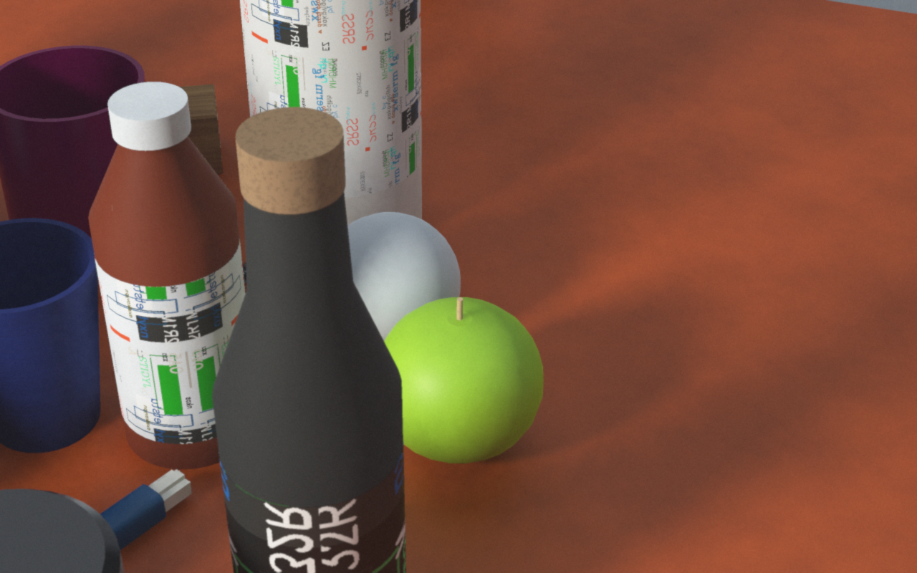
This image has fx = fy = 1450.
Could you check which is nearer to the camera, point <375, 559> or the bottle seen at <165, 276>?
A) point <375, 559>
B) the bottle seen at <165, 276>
A
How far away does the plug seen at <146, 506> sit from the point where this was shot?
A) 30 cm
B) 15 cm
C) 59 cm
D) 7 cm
C
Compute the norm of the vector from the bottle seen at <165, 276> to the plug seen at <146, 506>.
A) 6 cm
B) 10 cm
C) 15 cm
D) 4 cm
B
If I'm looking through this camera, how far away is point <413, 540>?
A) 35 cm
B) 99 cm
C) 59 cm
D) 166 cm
C
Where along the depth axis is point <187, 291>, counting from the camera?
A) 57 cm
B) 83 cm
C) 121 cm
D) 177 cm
A
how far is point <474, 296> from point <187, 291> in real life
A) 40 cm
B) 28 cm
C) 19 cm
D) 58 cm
C
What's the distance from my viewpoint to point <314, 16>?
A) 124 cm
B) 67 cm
B
